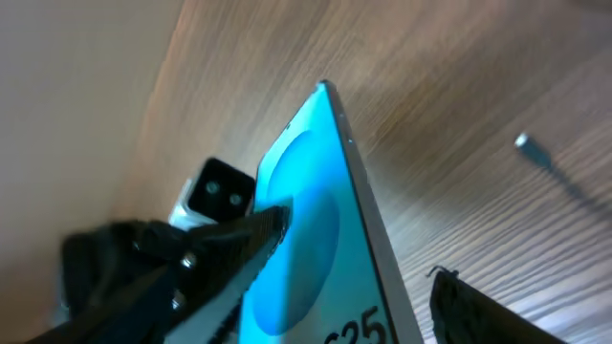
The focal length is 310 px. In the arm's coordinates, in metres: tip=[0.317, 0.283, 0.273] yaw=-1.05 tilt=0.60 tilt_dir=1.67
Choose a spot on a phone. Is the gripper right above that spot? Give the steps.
Phone: pixel (316, 220)
Spot straight below the gripper: (306, 281)
Error right in the picture ≈ -0.005 m (measured in the arm's xy plane; from this camera angle, the point appears right of the landing spot)
Error up in the picture ≈ 0.015 m
Picture right, in the arm's axes = (cos(yaw), sin(yaw)) = (cos(-1.05), sin(-1.05)) = (0.498, -0.867)
Picture up, in the arm's axes = (-sin(yaw), cos(yaw)) = (0.867, 0.498)
Move = error right × picture right + error up × picture up = -0.005 × (0.498, -0.867) + 0.015 × (0.867, 0.498) = (0.011, 0.012) m
Target = tip + move = (0.317, 0.283) + (0.011, 0.012) = (0.328, 0.295) m
Length of the move = √(0.011² + 0.012²) = 0.016 m
Lined up (within 0.02 m)? 0.016 < 0.02, so yes
